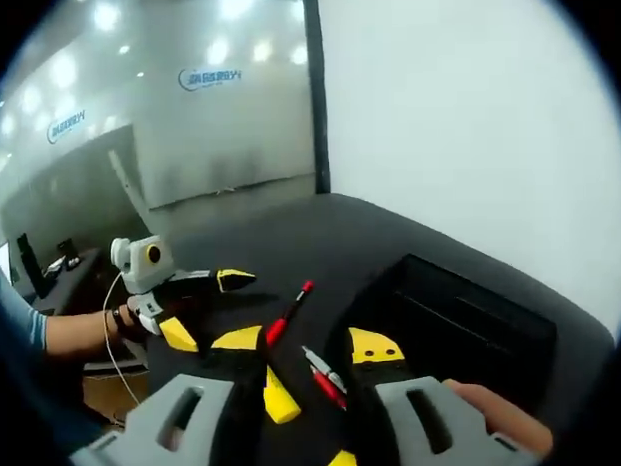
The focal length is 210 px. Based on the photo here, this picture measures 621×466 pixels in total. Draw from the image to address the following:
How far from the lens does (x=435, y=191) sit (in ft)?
1.574

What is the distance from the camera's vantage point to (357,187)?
751 mm

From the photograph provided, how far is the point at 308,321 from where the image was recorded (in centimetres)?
27.4

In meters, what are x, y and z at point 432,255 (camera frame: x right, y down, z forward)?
(0.262, 0.049, 0.401)

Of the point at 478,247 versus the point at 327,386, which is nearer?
the point at 327,386

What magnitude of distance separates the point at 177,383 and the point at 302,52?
1000 mm

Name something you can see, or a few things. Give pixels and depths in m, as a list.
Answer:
- red-capped pen [288, 310]: 0.292 m
- holder [441, 303]: 0.173 m
- glue stick [278, 398]: 0.151 m
- red pen [328, 386]: 0.177 m

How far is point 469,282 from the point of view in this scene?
172mm

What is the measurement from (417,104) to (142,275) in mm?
669

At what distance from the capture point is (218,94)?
58.7cm

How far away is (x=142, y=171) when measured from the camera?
0.564 metres

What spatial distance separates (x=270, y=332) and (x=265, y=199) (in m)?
0.667

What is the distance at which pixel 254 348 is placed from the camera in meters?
0.078

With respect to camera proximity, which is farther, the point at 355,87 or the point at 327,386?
the point at 355,87

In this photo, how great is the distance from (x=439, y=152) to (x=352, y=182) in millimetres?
375

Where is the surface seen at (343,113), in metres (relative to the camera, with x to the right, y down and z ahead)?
(0.123, -0.443, 0.690)

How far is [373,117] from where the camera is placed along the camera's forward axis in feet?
1.900

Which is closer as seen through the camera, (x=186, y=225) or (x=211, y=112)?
(x=211, y=112)
